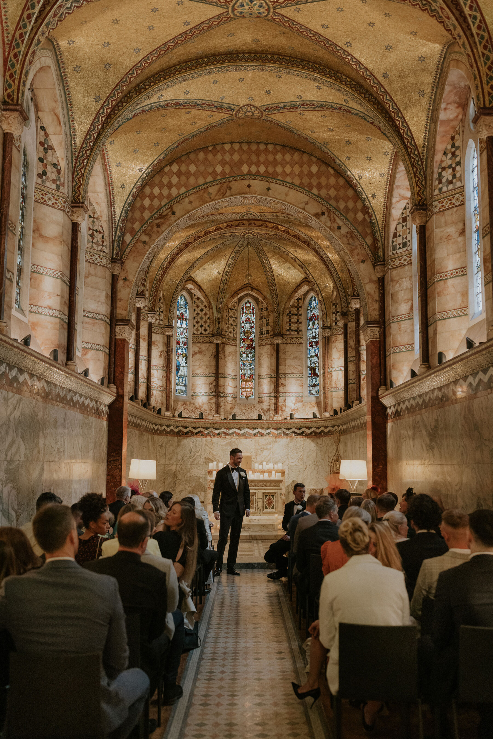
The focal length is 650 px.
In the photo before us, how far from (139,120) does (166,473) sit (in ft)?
35.4

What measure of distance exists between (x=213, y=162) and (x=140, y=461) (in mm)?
7210

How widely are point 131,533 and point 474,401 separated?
6.04m

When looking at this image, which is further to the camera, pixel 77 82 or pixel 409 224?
pixel 409 224

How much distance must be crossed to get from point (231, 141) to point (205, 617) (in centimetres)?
1129

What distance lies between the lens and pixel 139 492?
11.5m

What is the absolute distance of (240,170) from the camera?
1520 centimetres

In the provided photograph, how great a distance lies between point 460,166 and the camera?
1066 cm

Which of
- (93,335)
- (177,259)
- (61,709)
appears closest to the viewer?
(61,709)

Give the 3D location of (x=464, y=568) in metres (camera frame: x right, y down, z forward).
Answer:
(1.11, 1.02, 3.34)

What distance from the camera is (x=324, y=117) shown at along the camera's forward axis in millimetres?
13320

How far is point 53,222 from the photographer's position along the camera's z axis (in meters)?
11.1

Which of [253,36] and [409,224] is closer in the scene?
[253,36]

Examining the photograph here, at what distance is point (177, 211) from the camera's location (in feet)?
50.1

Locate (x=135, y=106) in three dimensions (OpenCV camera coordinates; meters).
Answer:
(-2.02, -4.79, 11.95)

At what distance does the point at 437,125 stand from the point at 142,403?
9971mm

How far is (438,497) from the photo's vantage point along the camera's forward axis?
9836mm

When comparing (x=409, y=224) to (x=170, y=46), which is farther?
(x=409, y=224)

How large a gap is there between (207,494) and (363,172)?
10418 millimetres

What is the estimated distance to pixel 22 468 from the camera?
336 inches

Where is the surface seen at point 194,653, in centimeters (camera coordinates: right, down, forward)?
(-47, 255, 588)

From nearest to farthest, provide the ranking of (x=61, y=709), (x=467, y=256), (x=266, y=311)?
(x=61, y=709)
(x=467, y=256)
(x=266, y=311)

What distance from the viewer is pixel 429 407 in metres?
10.7
